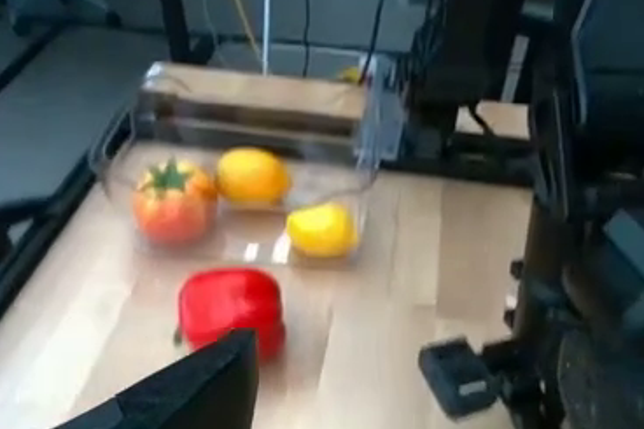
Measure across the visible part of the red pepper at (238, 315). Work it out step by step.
Physical size: about 7.7 cm
Edge pixels: (179, 315), (280, 315)
Size in the image = 280 - 179 = 101 px
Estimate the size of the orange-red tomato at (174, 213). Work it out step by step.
Physical size: about 7.9 cm
Edge pixels: (174, 160), (174, 242)
Size in the image = 242 - 160 = 82 px
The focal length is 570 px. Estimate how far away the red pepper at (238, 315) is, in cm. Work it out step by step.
Depth = focal length * physical size / size in the image = 570 * 7.7 / 101 = 43.5 cm
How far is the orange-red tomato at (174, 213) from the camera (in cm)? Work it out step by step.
Depth = focal length * physical size / size in the image = 570 * 7.9 / 82 = 54.9 cm
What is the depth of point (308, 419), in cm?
44.6
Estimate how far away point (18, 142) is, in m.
2.023
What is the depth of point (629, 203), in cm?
27.9
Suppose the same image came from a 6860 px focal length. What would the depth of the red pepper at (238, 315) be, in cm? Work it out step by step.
Depth = focal length * physical size / size in the image = 6860 * 7.7 / 101 = 523.0 cm
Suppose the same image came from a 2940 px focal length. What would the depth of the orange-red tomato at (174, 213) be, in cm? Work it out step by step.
Depth = focal length * physical size / size in the image = 2940 * 7.9 / 82 = 283.2 cm
